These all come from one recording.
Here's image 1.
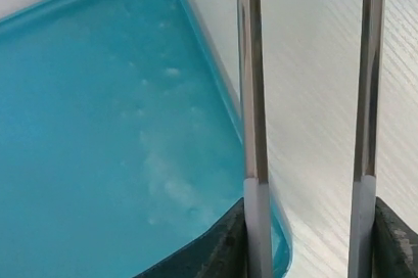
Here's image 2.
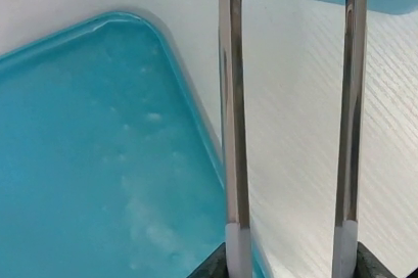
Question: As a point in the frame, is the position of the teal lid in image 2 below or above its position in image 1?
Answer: Below.

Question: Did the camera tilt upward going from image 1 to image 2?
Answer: Yes.

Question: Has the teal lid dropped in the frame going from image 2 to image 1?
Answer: No.

